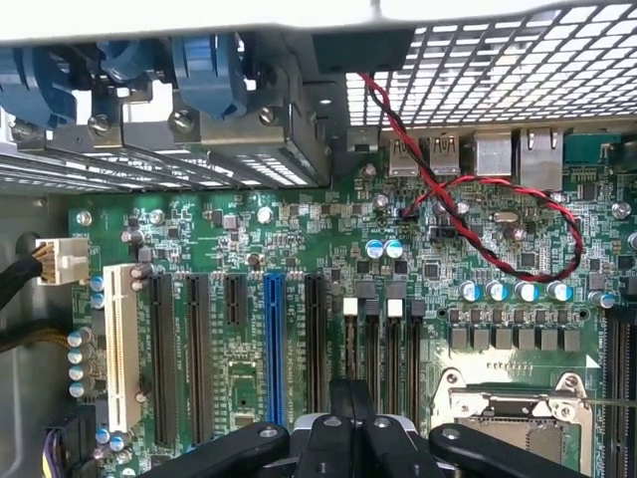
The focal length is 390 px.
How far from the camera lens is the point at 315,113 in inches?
4.90

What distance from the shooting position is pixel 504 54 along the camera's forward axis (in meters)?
0.092

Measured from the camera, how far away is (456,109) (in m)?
0.138

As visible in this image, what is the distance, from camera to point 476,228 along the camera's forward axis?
0.192 metres

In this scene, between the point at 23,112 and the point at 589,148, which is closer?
the point at 23,112

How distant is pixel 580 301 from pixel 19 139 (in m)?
0.228

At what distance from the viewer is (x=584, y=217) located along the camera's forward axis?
0.612 feet

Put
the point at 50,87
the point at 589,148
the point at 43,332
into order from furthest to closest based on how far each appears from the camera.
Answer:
the point at 43,332, the point at 589,148, the point at 50,87

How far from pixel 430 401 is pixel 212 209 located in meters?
0.150

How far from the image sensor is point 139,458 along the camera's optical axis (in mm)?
217

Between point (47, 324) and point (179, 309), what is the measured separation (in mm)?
68

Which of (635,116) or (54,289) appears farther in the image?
(54,289)

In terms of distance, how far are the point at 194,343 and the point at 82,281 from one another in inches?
2.81

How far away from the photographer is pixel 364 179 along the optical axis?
197 mm

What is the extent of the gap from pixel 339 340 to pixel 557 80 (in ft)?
0.475

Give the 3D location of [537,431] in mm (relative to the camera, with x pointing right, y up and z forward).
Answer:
(109, -93, 192)

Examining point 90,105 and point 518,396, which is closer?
point 90,105

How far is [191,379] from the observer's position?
8.17 inches

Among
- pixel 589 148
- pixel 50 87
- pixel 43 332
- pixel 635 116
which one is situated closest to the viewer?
pixel 50 87

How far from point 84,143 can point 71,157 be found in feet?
0.041

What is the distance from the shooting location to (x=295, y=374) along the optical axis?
20.6 cm

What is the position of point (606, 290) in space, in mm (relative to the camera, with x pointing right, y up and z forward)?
(139, -22, 187)

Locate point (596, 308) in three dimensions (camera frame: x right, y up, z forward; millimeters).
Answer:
(135, -31, 188)
